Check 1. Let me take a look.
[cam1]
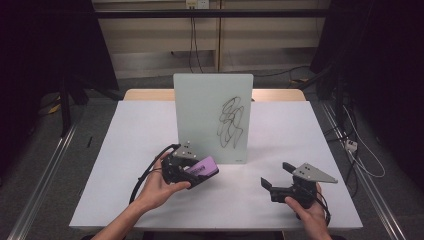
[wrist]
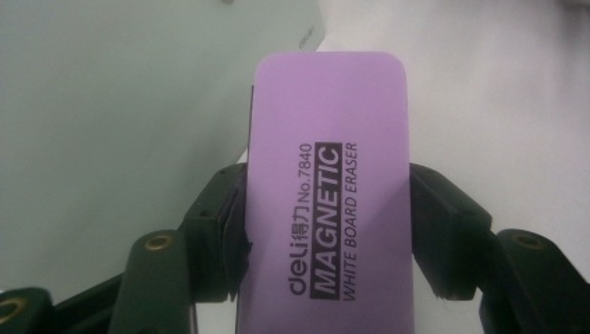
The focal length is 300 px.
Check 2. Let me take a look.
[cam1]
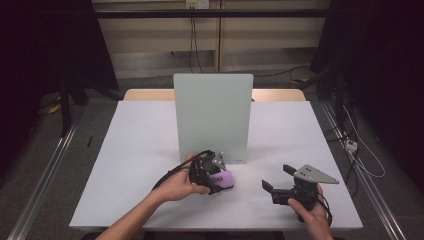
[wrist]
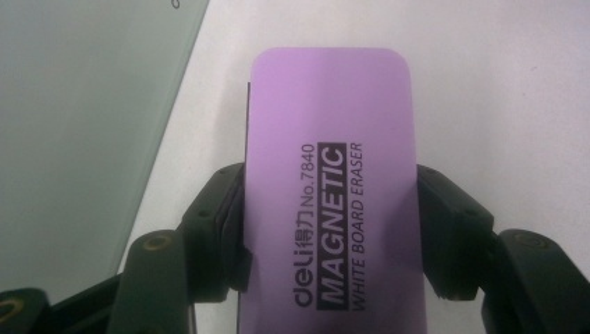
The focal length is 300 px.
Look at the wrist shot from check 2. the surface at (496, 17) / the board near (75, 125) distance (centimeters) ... 16.5
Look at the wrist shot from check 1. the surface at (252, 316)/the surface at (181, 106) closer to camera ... surface at (252, 316)
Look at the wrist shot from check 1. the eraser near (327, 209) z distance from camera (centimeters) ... 7.9
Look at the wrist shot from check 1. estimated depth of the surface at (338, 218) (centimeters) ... 7.8
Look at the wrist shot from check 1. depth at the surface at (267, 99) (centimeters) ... 8.6
